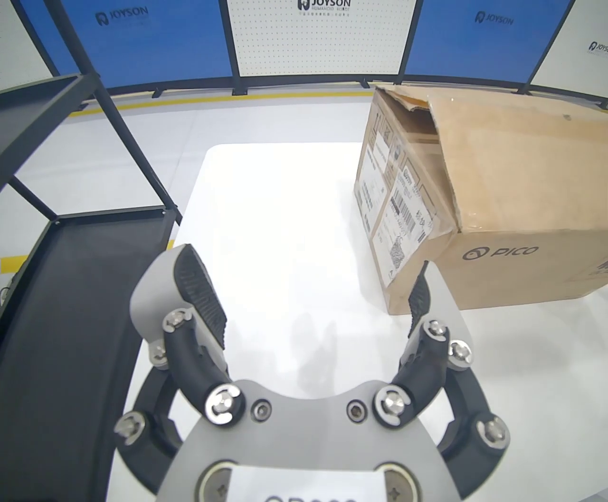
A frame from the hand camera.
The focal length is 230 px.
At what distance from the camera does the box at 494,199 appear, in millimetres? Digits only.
153

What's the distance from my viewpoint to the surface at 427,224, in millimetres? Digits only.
182

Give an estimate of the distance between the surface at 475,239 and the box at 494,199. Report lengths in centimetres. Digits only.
3.2

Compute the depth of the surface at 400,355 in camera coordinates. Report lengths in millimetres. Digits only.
253

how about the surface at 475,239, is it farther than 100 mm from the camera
yes

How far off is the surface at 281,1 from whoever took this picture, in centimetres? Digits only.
151.9

